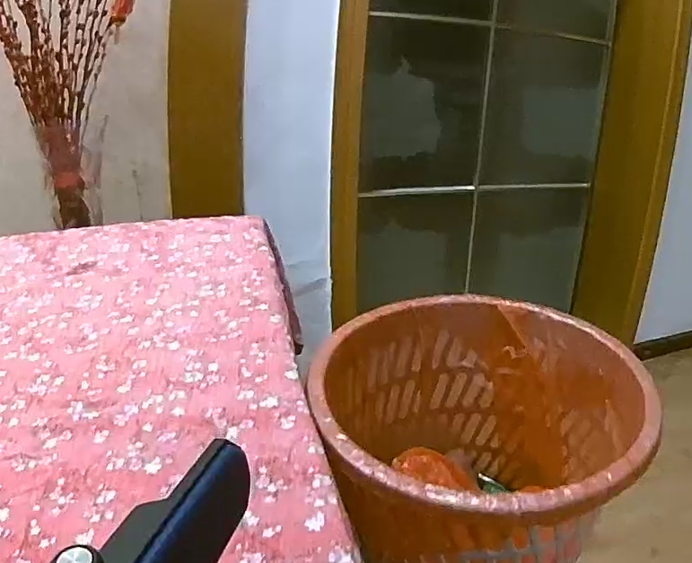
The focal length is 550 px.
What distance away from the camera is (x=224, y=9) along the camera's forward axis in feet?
3.33

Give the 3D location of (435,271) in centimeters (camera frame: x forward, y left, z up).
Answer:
(175.0, -28.6, 3.2)

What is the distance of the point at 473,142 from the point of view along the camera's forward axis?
5.258 feet

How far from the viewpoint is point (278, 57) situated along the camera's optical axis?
110.1 cm

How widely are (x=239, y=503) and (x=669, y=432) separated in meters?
1.66

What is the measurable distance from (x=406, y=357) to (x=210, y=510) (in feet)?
1.48

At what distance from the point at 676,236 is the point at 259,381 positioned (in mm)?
1683

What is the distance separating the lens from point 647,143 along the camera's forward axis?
1460 millimetres

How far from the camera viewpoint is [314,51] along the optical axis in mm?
1114

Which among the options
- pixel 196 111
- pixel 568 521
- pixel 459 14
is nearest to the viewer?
pixel 568 521

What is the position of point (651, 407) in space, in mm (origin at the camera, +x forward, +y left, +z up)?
(363, -225, -97)

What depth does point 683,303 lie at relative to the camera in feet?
5.70

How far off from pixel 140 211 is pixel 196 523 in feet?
3.84

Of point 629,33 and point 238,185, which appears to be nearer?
point 238,185

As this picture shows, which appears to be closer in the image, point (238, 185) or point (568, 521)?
point (568, 521)

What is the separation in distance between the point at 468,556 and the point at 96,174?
767 millimetres

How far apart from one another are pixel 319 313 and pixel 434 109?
67.6cm

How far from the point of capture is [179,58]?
1.04 metres

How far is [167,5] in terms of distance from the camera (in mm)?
997

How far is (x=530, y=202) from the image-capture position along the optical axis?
1740mm

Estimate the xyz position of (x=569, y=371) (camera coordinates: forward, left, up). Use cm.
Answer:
(49.5, -21.2, -8.7)

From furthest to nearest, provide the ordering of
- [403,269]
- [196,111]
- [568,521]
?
[403,269], [196,111], [568,521]

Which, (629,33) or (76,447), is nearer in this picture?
(76,447)
